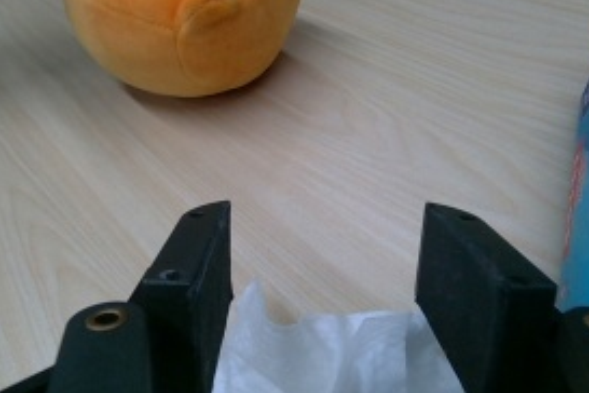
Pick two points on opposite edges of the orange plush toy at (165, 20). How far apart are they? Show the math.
Real size ≈ 12.7 cm
Edge pixels: (70, 20), (292, 20)
Size in the image = 292 - 70 = 222 px
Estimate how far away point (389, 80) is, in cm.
28.7
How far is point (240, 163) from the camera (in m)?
0.264
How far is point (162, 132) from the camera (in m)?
0.296
